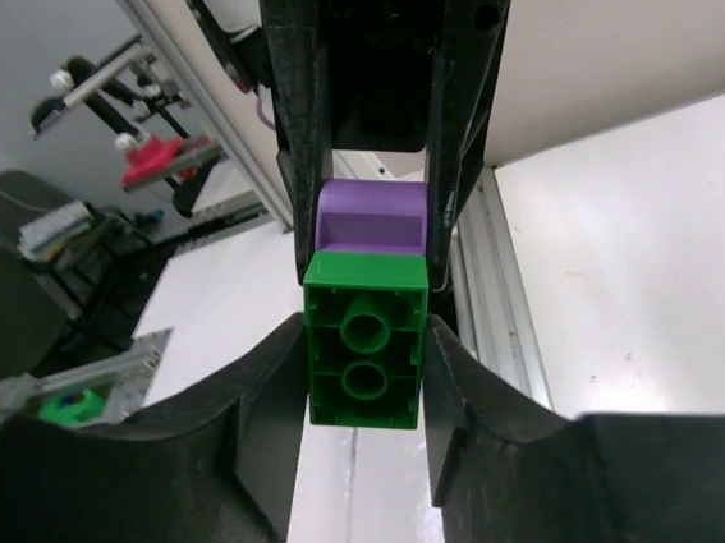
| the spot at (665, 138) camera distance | 66.4 cm. |
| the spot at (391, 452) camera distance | 52.5 cm. |
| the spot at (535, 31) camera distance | 69.1 cm. |
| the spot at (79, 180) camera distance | 253.9 cm. |
